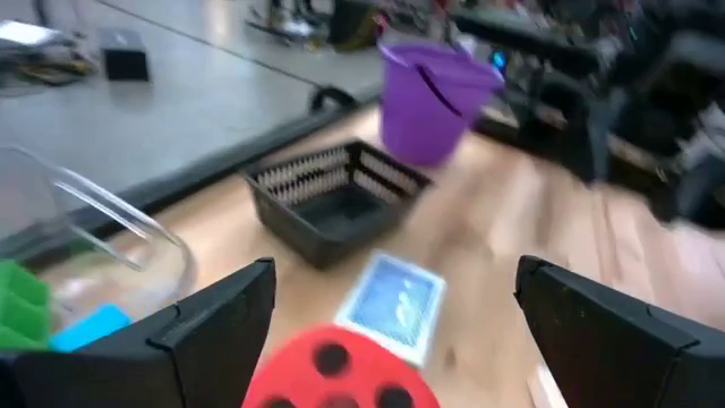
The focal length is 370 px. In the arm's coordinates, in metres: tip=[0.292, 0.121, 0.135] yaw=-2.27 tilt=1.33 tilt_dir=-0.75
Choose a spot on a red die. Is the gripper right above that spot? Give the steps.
Red die: at (341, 368)
Going straight down, the gripper lands at: (357, 397)
Offset right in the picture ≈ -0.007 m
Offset up in the picture ≈ 0.012 m
Picture right, in the arm's axes = (cos(yaw), sin(yaw)) = (cos(-2.27), sin(-2.27)) = (-0.644, -0.765)
Picture up, in the arm's axes = (-sin(yaw), cos(yaw)) = (0.765, -0.644)
Move = offset right · picture right + offset up · picture up = -0.007 · (-0.644, -0.765) + 0.012 · (0.765, -0.644) = (0.014, -0.002) m
Target = tip + move = (0.292, 0.121) + (0.014, -0.002) = (0.306, 0.119) m
Distance to move = √(0.014² + (-0.002)²) = 0.014 m
Lined up (within 0.02 m)? 0.014 < 0.02, so yes
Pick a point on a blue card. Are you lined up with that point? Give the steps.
Blue card: at (391, 299)
Going straight down, the gripper lands at: (357, 397)
Offset right in the picture ≈ 0.035 m
Offset up in the picture ≈ 0.113 m
Picture right, in the arm's axes = (cos(yaw), sin(yaw)) = (cos(-2.27), sin(-2.27)) = (-0.644, -0.765)
Picture up, in the arm's axes = (-sin(yaw), cos(yaw)) = (0.765, -0.644)
Move = offset right · picture right + offset up · picture up = 0.035 · (-0.644, -0.765) + 0.113 · (0.765, -0.644) = (0.064, -0.100) m
Target = tip + move = (0.292, 0.121) + (0.064, -0.100) = (0.356, 0.021) m
Distance to move = √(0.064² + (-0.100)²) = 0.119 m
Lined up (within 0.02 m)? 0.119 ≥ 0.02, so no
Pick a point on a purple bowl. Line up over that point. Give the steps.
Purple bowl: at (431, 95)
Going straight down, the gripper lands at: (357, 397)
Offset right in the picture ≈ 0.075 m
Offset up in the picture ≈ 0.351 m
Picture right, in the arm's axes = (cos(yaw), sin(yaw)) = (cos(-2.27), sin(-2.27)) = (-0.644, -0.765)
Picture up, in the arm's axes = (-sin(yaw), cos(yaw)) = (0.765, -0.644)
Move = offset right · picture right + offset up · picture up = 0.075 · (-0.644, -0.765) + 0.351 · (0.765, -0.644) = (0.220, -0.283) m
Target = tip + move = (0.292, 0.121) + (0.220, -0.283) = (0.512, -0.162) m
Distance to move = √(0.220² + (-0.283)²) = 0.358 m
Lined up already (within 0.02 m)? 0.358 ≥ 0.02, so no
